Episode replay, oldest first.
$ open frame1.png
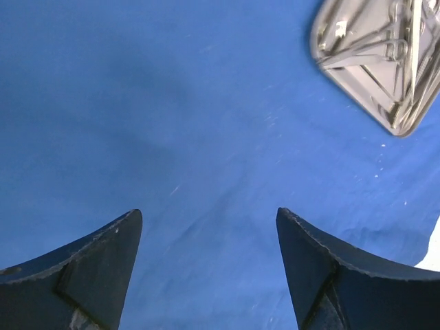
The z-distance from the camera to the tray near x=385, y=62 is 312mm.
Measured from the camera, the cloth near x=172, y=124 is 231mm away.
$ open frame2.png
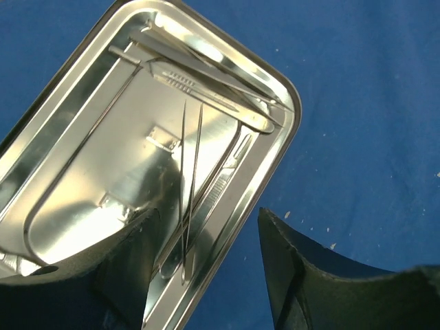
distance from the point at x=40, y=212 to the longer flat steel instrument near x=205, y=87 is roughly 145mm
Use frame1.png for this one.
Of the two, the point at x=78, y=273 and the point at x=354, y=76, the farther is the point at x=354, y=76.
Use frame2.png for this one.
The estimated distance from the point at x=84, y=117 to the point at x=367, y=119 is 227mm.
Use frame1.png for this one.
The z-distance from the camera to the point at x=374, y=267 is 68mm.
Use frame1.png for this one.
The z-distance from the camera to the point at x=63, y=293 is 73mm.
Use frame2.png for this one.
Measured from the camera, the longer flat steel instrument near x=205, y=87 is 205mm away.
